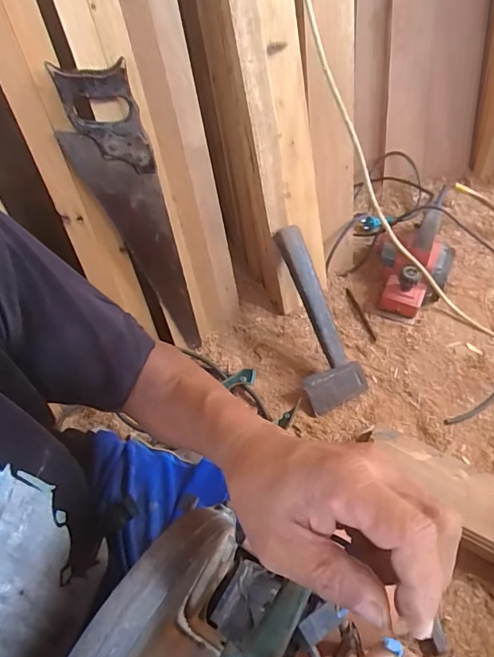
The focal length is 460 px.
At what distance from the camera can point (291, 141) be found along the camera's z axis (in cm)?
79.8

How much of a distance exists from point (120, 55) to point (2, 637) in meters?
0.617

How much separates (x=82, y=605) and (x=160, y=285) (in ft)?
1.647

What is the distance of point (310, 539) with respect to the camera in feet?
0.749

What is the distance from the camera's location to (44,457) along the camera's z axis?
34.3 centimetres

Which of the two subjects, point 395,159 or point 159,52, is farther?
point 395,159

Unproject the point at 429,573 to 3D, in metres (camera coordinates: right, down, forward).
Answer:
(0.079, 0.106, 0.190)

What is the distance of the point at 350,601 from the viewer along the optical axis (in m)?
0.211

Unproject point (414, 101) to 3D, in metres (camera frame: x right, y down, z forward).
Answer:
(0.434, -0.585, 1.199)

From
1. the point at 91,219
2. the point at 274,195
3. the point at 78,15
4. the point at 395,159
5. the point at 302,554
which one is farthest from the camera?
the point at 395,159

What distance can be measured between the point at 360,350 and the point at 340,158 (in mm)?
371

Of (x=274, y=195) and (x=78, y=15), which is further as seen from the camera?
(x=274, y=195)

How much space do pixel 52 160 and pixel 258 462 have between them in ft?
1.790

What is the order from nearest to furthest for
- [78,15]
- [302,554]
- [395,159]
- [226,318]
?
[302,554] → [78,15] → [226,318] → [395,159]

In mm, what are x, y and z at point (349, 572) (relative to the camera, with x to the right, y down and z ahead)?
(50, 119, 214)

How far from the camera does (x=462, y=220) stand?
1113 mm

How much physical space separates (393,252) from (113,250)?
0.554 meters

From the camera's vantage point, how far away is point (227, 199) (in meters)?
0.936

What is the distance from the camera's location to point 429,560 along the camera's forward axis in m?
0.191

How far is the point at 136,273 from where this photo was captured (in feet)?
2.526

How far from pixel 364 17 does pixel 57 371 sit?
112.8 centimetres

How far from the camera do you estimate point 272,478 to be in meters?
0.246

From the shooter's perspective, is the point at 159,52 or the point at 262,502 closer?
the point at 262,502
